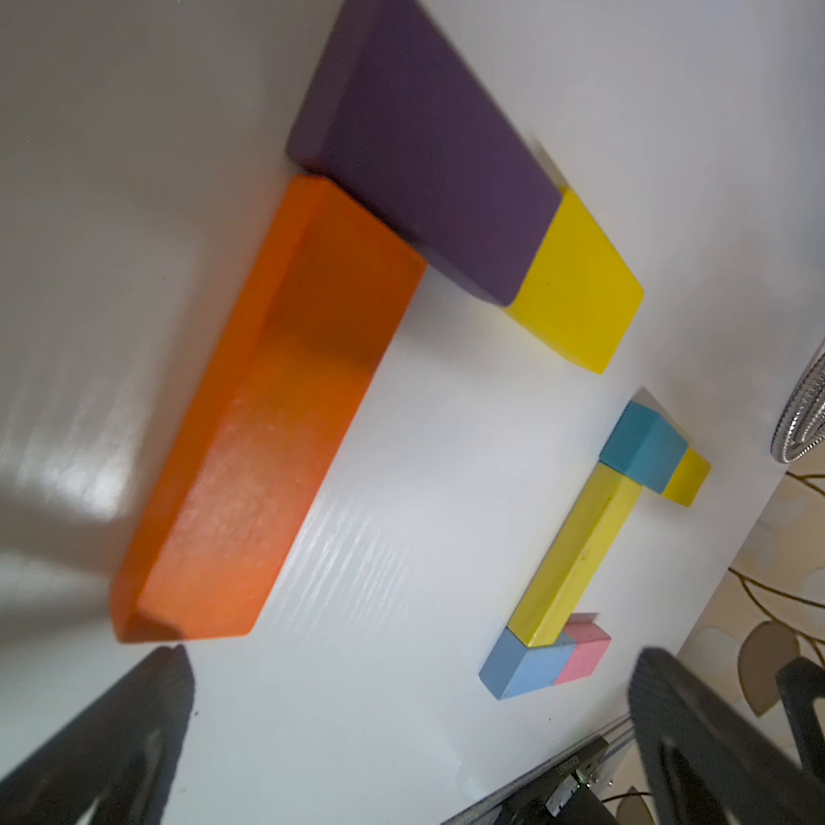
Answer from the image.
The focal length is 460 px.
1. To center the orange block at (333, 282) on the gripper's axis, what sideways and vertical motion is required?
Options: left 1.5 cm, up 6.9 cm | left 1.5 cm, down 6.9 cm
left 1.5 cm, up 6.9 cm
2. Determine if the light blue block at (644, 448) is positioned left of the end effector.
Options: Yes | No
No
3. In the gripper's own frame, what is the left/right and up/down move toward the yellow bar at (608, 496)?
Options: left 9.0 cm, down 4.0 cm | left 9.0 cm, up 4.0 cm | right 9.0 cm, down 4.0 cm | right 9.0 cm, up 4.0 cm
right 9.0 cm, down 4.0 cm
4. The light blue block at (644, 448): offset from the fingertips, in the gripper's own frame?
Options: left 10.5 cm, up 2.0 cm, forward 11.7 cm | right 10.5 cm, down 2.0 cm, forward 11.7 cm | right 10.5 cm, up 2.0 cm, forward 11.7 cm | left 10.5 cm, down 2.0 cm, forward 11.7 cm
right 10.5 cm, down 2.0 cm, forward 11.7 cm
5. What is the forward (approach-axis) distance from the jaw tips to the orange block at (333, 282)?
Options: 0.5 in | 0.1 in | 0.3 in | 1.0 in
1.0 in
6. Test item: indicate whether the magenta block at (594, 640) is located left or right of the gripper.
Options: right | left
right
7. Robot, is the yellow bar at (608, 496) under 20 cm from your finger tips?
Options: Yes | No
Yes
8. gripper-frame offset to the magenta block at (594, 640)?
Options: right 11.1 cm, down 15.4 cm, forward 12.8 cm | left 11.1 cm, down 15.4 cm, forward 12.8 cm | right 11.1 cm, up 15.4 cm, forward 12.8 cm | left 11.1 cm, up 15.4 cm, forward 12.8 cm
right 11.1 cm, down 15.4 cm, forward 12.8 cm
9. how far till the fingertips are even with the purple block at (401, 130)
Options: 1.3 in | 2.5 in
1.3 in
